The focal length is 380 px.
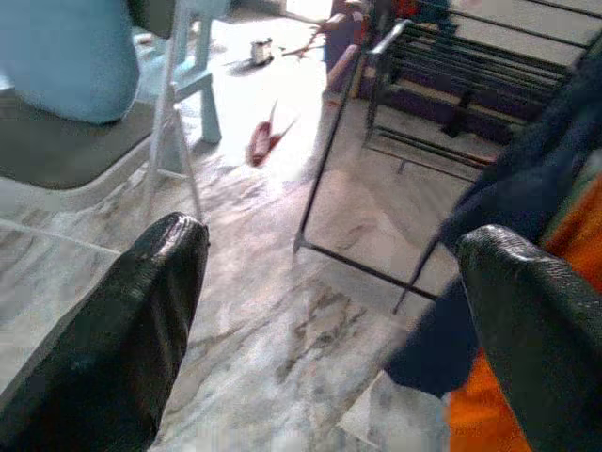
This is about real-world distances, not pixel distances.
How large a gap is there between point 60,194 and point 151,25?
0.345 m

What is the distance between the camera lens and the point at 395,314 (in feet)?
3.260

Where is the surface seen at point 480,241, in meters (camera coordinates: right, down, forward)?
(0.044, 0.004, 0.092)

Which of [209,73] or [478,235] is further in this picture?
[209,73]

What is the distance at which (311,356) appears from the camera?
0.882 metres

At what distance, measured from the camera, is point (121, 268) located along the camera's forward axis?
2.77 inches

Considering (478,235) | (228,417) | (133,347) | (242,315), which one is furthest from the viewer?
(242,315)

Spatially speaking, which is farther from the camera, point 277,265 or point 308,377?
point 277,265

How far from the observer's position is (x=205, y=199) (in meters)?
1.210

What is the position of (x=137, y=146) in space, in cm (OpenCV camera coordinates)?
(-30.9, -14.8, 73.0)

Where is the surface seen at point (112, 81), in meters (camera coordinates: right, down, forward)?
(-0.342, -0.260, 0.697)

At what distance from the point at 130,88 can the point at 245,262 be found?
1.697 ft

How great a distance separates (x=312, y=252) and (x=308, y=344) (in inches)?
11.37

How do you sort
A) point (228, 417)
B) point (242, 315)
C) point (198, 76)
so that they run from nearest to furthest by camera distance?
1. point (228, 417)
2. point (242, 315)
3. point (198, 76)

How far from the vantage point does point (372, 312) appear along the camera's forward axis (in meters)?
0.991

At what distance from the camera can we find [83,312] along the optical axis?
61 mm

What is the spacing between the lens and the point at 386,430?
0.789 meters

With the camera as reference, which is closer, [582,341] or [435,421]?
[582,341]

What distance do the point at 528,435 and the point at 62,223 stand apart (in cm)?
120.4

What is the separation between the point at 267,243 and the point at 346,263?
23.5 cm

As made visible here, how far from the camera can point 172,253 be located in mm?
79

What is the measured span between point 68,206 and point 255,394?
51.1 centimetres

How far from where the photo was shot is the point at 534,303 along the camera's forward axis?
71 mm
